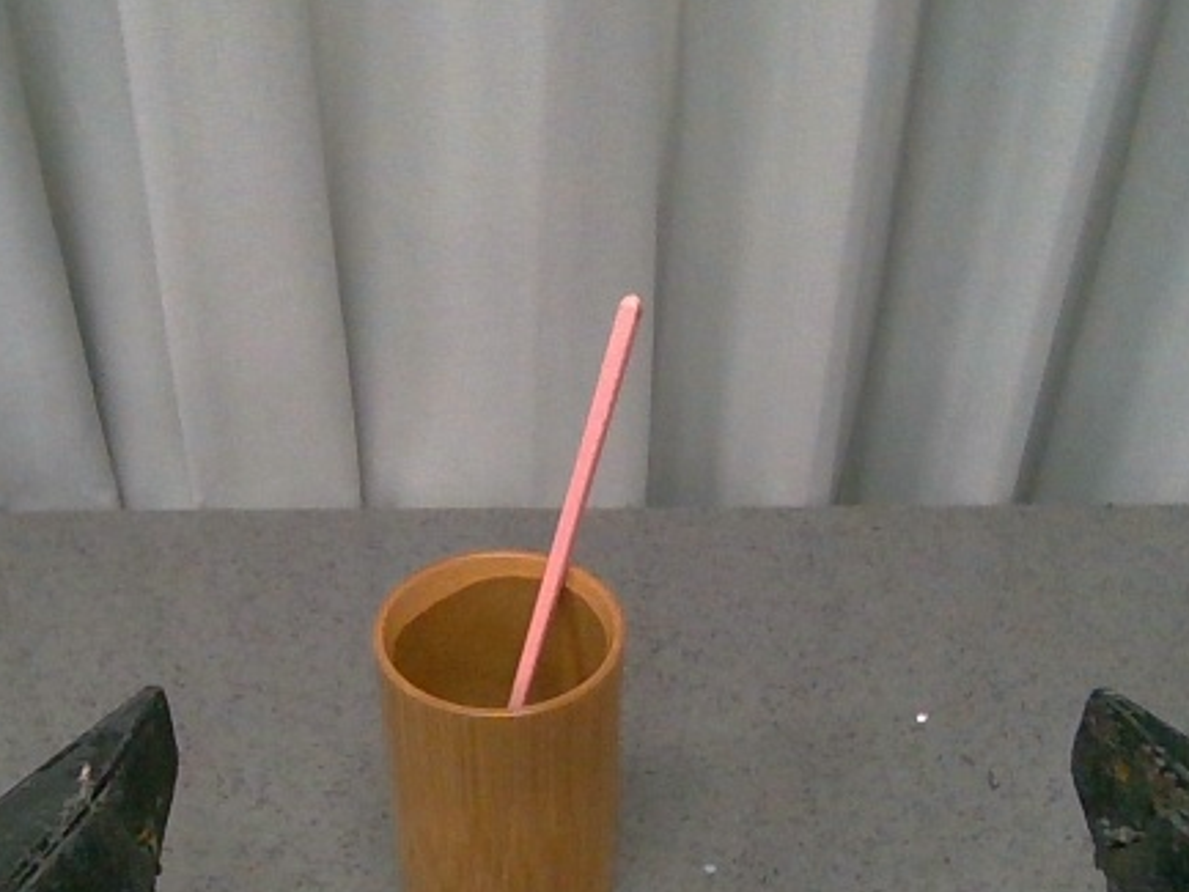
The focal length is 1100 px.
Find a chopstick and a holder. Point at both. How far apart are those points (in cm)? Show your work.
Chopstick: pixel (575, 500), depth ≈ 36.8 cm
Holder: pixel (501, 830), depth ≈ 34.3 cm
Gap across the image ≈ 10.6 cm
Depth gap = 36.8 − 34.3 = 2.5 cm
Total distance = √(gap across the image² + depth gap²) = √(10.6² + 2.5²) = 10.9 cm
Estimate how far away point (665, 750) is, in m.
0.476
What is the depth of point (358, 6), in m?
0.523
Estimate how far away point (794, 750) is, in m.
0.476
